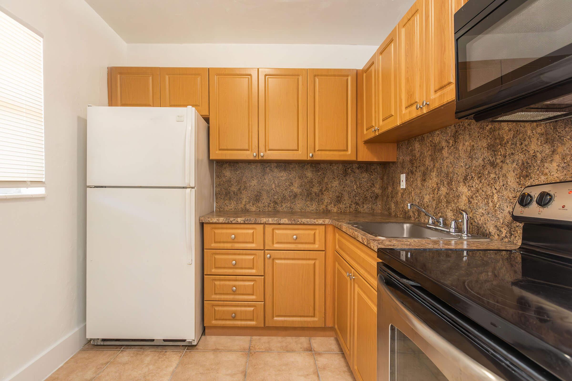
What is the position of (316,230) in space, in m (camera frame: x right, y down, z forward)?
(0.23, 0.30, 2.17)

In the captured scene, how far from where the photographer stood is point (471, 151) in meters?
1.52

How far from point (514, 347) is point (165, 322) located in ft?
6.72

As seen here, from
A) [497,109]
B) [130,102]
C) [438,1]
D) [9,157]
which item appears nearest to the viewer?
[497,109]

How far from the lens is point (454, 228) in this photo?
154 cm

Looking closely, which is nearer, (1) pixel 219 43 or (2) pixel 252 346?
(2) pixel 252 346

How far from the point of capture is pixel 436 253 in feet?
3.46

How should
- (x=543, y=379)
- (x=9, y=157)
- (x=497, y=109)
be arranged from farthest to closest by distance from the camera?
1. (x=9, y=157)
2. (x=497, y=109)
3. (x=543, y=379)

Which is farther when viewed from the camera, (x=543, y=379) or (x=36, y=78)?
(x=36, y=78)

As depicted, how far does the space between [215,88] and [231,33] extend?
0.55m

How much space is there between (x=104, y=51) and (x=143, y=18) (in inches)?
16.4

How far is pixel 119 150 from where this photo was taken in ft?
6.52

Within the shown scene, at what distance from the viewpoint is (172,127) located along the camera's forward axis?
200cm

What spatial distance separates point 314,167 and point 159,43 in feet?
6.05

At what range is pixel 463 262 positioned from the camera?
0.93m

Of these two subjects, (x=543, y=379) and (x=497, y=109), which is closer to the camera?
(x=543, y=379)

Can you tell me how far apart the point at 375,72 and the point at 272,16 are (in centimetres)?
93

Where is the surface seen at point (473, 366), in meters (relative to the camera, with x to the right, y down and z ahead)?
(0.35, 0.33, 0.55)

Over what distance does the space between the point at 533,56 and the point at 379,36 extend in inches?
85.1

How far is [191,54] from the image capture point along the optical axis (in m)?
2.71

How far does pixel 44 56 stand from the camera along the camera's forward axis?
68.1 inches

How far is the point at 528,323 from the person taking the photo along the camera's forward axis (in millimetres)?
492

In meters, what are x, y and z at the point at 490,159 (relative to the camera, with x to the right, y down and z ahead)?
(0.98, -0.15, 1.39)
